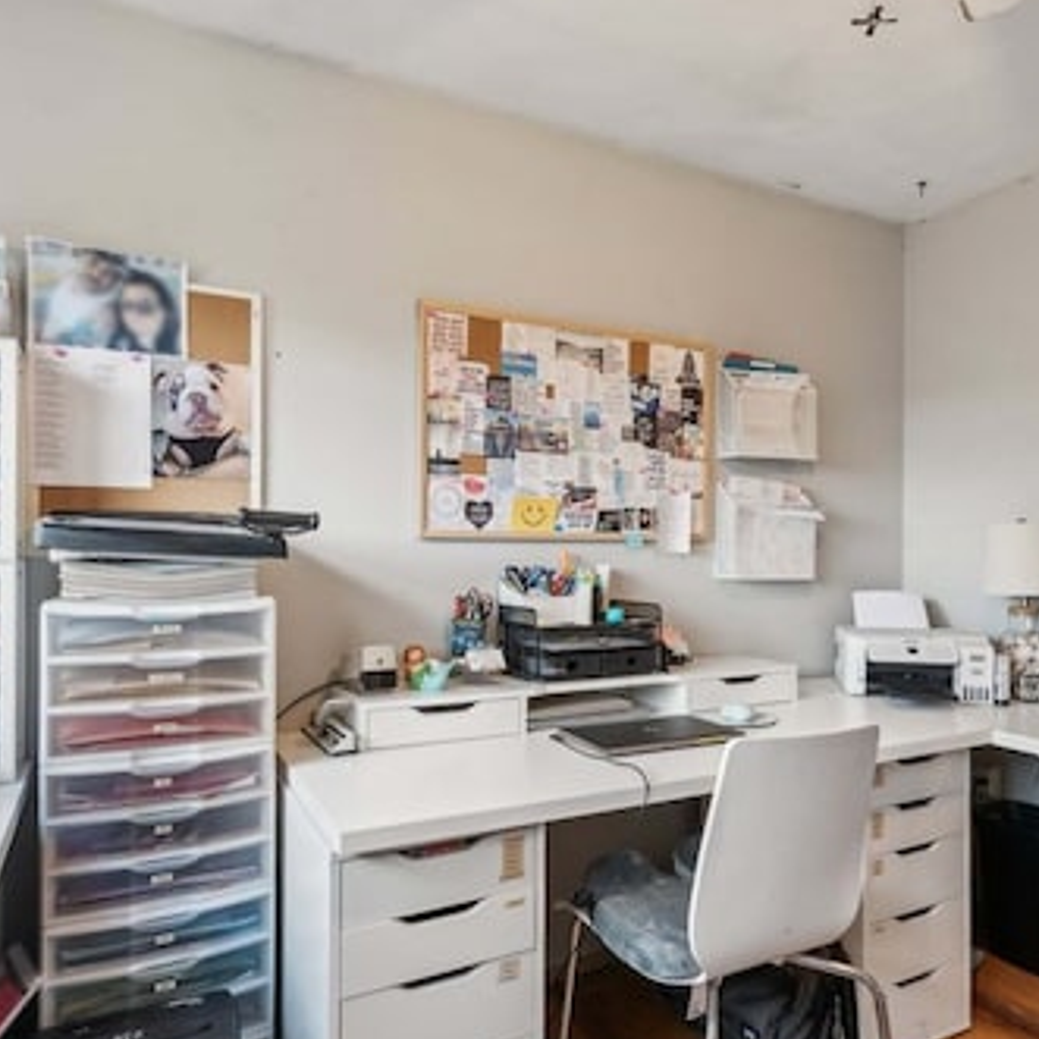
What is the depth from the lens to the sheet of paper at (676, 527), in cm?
253.5
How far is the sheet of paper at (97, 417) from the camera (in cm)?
177.8
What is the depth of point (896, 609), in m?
2.752
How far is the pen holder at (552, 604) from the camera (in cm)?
216.6
